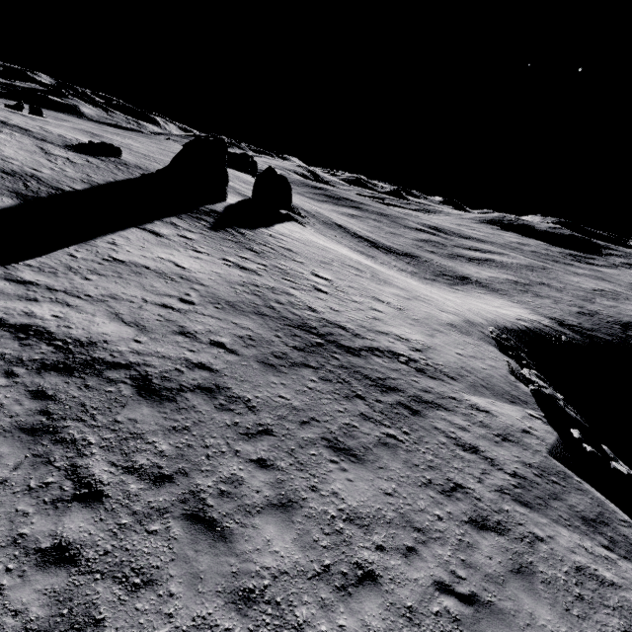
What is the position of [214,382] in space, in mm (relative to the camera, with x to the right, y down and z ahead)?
(-3248, 2139, 10141)

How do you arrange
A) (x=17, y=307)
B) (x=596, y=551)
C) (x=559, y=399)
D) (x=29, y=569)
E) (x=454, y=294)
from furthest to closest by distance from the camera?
(x=454, y=294), (x=559, y=399), (x=17, y=307), (x=596, y=551), (x=29, y=569)

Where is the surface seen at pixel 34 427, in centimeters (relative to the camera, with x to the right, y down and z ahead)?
(-636, 251, 713)

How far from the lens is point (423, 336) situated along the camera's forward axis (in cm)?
1894

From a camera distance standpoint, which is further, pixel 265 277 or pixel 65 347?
pixel 265 277

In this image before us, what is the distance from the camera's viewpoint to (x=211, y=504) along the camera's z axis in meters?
6.87

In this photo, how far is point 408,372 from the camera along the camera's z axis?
14.4 metres

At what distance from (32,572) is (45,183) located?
2508 cm

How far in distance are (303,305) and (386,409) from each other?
7706 mm

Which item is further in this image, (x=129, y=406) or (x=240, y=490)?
(x=129, y=406)

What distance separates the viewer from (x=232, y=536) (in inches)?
253

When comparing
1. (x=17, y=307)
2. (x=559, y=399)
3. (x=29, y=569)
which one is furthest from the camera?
(x=559, y=399)

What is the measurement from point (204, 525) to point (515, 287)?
8606 centimetres

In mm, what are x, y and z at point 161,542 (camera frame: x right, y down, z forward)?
(-2921, 4284, 5973)

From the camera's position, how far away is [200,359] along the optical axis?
35.7ft

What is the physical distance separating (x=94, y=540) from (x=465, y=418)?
475 inches

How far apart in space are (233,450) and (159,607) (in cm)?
331

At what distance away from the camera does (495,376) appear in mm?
17125

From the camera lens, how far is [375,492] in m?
8.34

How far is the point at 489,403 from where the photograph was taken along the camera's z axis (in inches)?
566

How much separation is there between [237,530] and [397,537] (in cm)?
373

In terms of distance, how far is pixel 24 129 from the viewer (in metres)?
32.7

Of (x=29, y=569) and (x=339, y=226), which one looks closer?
(x=29, y=569)
